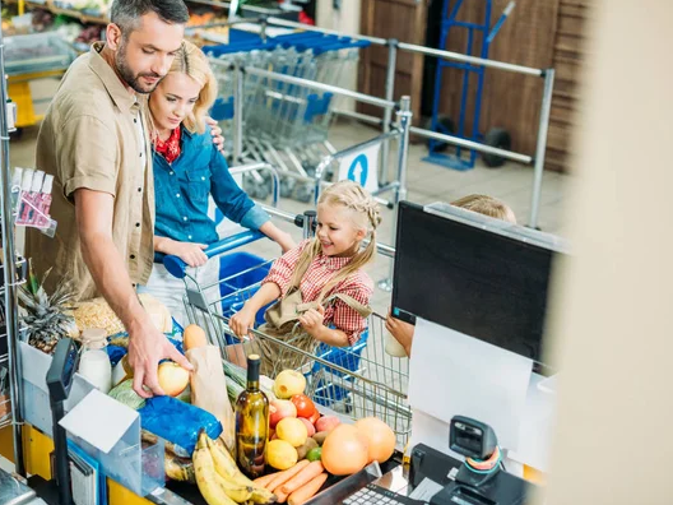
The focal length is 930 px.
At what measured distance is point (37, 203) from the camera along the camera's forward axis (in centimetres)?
228

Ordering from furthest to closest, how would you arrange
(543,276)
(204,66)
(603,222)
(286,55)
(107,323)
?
(286,55), (204,66), (107,323), (543,276), (603,222)

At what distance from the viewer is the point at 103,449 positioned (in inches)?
75.1

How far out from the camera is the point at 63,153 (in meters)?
2.65

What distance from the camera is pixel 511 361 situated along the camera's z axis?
1875 millimetres

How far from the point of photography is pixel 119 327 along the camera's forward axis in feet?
8.46

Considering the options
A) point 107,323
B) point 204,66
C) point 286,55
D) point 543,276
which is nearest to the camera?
point 543,276

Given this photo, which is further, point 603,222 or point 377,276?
point 377,276

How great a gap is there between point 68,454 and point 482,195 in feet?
4.52

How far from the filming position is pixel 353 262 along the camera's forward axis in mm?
3185

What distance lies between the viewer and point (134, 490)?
2.03 metres

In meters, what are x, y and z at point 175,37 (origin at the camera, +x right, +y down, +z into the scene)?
(-0.47, -0.62, 2.69)

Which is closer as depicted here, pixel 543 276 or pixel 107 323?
pixel 543 276

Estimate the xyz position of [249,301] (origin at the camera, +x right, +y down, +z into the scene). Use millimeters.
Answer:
(-286, 161, 3041)

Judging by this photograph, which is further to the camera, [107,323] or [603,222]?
[107,323]

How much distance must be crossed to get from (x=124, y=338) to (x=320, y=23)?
761 cm

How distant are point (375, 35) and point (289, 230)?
348 cm

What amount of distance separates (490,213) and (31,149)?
6.75m

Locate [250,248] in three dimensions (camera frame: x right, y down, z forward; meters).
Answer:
(-0.59, -0.03, 6.43)

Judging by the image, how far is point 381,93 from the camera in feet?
31.4

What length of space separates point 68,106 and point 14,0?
7678 millimetres

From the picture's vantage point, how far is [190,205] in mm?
3525

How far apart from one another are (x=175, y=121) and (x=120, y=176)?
1.71 ft
